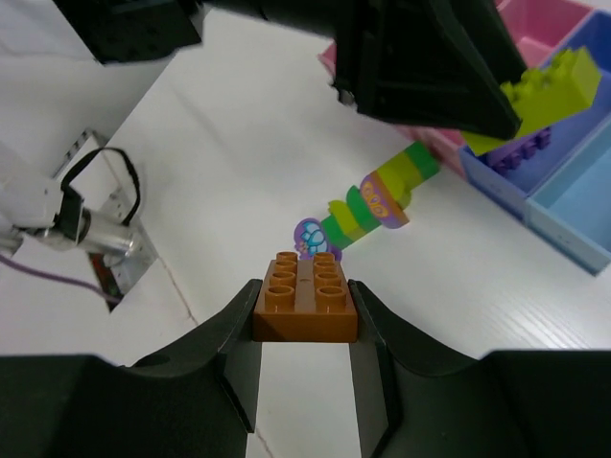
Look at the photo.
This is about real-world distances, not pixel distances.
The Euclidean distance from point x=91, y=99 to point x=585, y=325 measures 93.6 centimetres.
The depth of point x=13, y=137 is 78.4 centimetres.
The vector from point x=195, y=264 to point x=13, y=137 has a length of 54.5 centimetres.
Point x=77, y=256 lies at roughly 71.4 centimetres from the camera.
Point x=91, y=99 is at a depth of 81.7 centimetres.
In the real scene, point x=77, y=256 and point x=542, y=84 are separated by 77.2 centimetres, point to point.
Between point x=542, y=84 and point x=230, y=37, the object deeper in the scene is point x=230, y=37.
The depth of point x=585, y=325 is 31.6 centimetres.
